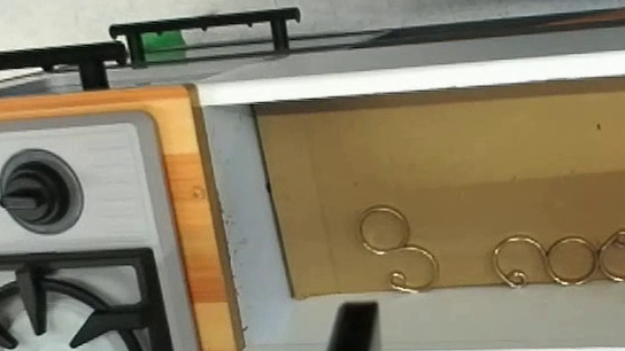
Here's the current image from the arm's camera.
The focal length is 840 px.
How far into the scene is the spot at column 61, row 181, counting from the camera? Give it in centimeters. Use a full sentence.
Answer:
The camera is separated from the spot at column 61, row 181 by 51.2 centimeters.
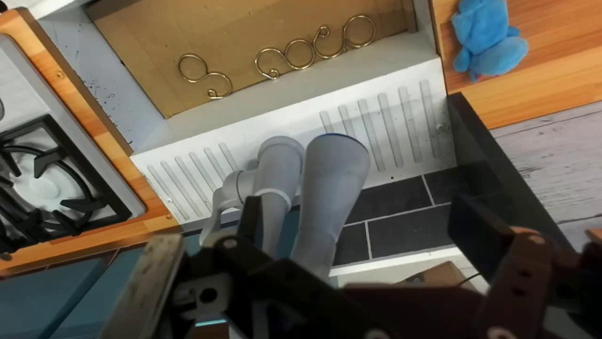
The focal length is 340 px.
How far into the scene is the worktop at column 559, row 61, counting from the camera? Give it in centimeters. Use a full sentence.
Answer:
The camera is separated from the worktop at column 559, row 61 by 28.6 centimeters.
